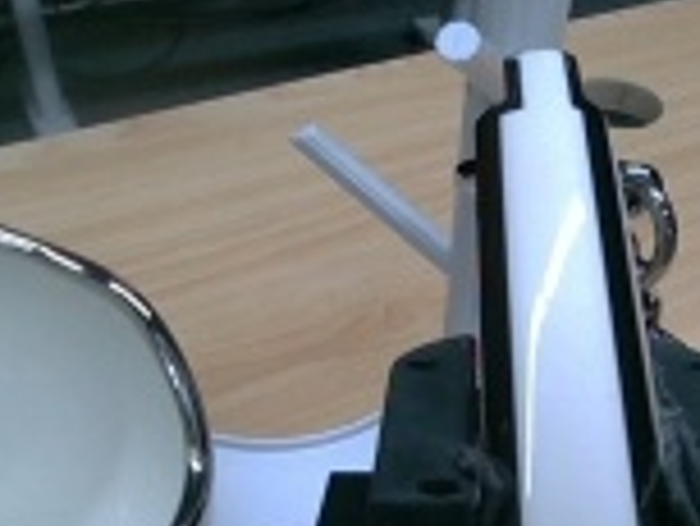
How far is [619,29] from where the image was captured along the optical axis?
551 millimetres

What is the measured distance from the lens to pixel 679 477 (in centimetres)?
8.1

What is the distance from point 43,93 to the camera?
1.66 m

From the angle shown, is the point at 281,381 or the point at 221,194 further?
the point at 221,194

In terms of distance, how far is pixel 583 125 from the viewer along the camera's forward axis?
0.11 metres

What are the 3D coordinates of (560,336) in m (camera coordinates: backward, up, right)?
(-0.090, -0.007, 0.019)

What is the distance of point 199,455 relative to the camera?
0.702 ft

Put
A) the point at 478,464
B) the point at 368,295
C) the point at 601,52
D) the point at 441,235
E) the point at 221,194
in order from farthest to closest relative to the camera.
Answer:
the point at 601,52
the point at 221,194
the point at 368,295
the point at 441,235
the point at 478,464

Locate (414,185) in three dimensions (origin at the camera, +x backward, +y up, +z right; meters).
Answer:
(-0.428, 0.032, 0.029)

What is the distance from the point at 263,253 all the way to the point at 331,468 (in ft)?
0.41

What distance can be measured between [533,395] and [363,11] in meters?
2.09

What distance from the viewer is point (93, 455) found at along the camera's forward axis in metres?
0.26

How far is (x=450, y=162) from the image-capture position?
0.44 meters

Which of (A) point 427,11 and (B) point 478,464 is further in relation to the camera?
(A) point 427,11

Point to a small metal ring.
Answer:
(651,217)

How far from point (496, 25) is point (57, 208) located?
25.9cm

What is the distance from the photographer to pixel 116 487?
25.5 centimetres
